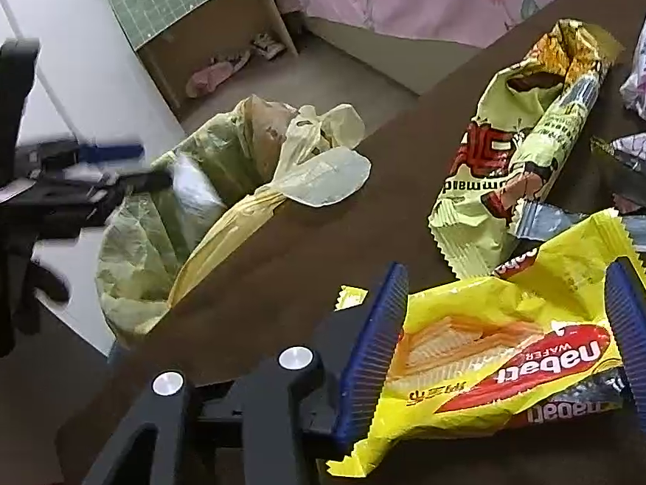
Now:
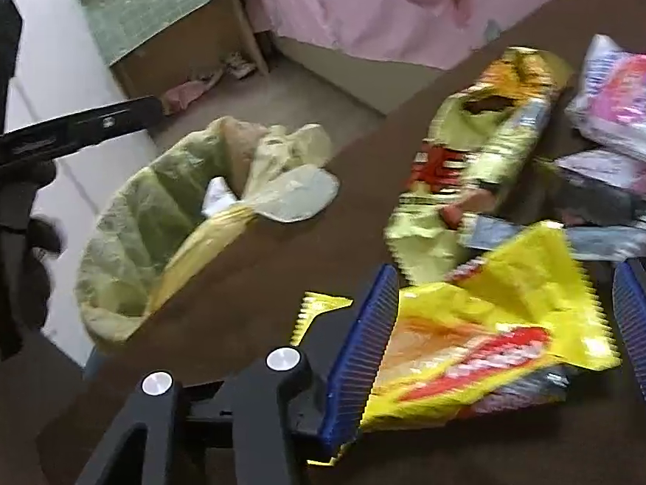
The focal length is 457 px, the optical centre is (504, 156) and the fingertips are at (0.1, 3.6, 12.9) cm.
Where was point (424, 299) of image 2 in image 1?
[468, 294]
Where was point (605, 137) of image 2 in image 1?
out of view
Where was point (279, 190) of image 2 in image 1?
[309, 173]
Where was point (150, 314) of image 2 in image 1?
[172, 305]
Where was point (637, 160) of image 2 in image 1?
out of view
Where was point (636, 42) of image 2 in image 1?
out of view
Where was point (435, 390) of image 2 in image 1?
[481, 396]
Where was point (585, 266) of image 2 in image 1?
[645, 258]
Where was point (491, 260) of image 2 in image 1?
[543, 252]
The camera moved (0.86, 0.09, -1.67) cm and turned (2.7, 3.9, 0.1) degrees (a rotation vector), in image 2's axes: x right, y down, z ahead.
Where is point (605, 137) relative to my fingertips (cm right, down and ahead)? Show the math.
Match in image 1: out of view, so can't triangulate
Depth ≈ 22.0 cm
Right of the camera = (x − centre x) × depth / focal length = (605 − 504) × 22.0 / 457 = 4.9 cm
Down from the camera = (y − centre y) × depth / focal length = (137 − 156) × 22.0 / 457 = -0.9 cm
From the fingertips = (right, down, depth) − fingertips = (4.9, -0.9, 22.0) − (0.1, 3.6, 12.9) = (4.8, -4.5, 9.1) cm
If I closed now, would that point be between the fingertips? no
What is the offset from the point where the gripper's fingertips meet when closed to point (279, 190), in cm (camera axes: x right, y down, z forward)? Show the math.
Match in image 1: (309, 173)
Lens distortion: too large to triangulate
Depth ≈ 23.8 cm
Right of the camera ≈ -12.8 cm
Down from the camera ≈ 1.9 cm
From the fingertips = (right, down, depth) − fingertips = (-12.8, 1.9, 23.8) − (0.1, 3.6, 12.9) = (-12.9, -1.7, 10.9) cm
If I closed now, would that point be between the fingertips? no
